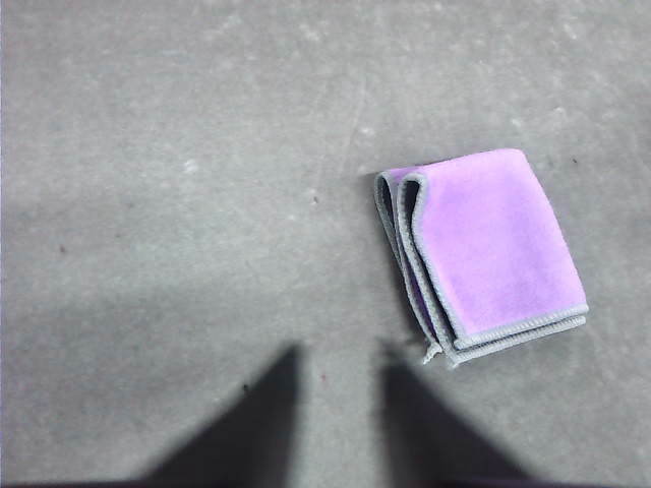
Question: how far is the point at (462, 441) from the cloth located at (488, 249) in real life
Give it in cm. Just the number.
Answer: 23.0

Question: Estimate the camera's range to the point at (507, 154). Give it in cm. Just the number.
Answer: 31.9

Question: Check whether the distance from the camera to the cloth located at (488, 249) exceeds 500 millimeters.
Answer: no

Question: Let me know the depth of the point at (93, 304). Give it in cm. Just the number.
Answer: 24.9

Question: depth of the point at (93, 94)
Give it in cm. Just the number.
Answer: 29.3

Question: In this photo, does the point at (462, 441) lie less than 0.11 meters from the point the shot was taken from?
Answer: yes

